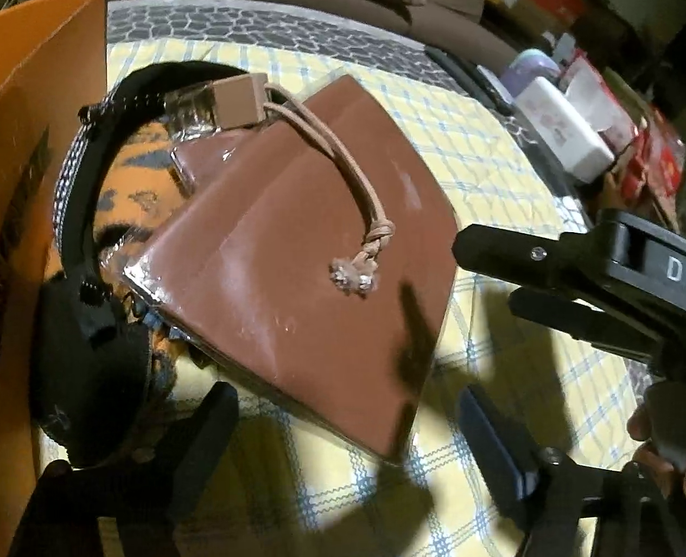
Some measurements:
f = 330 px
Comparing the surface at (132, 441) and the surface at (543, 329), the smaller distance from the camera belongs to the surface at (132, 441).
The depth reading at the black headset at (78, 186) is 0.090 m.
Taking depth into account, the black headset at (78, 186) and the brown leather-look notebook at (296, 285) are 0.092 m apart.
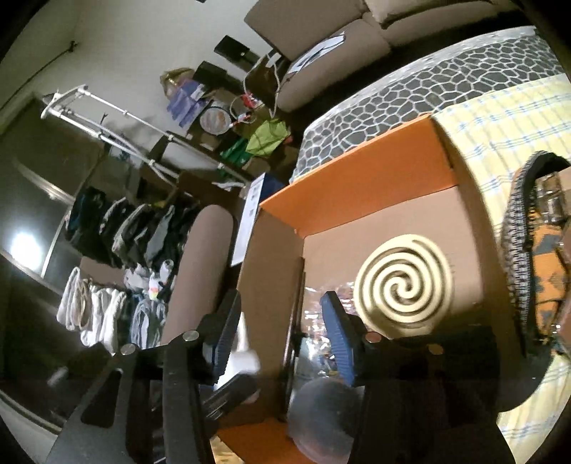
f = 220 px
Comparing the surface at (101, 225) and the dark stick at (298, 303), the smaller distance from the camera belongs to the dark stick at (298, 303).
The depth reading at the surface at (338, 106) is 0.428 m.
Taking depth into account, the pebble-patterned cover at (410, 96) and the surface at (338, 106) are 0.194 m apart.
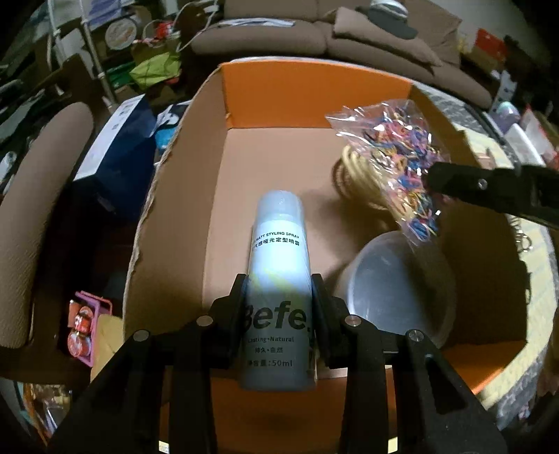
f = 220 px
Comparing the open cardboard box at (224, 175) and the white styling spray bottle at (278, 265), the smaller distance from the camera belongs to the white styling spray bottle.
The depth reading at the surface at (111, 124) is 0.489 m.
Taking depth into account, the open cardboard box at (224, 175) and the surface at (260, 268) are 0.142 m apart.
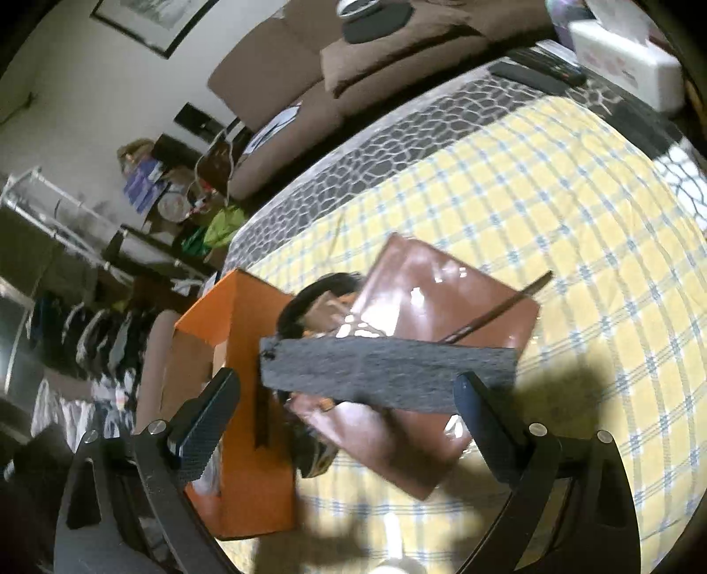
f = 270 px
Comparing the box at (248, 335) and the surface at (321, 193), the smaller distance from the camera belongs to the box at (248, 335).
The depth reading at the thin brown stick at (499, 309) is 0.178 m.
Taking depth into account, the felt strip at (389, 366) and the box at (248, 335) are 0.161 m apart.
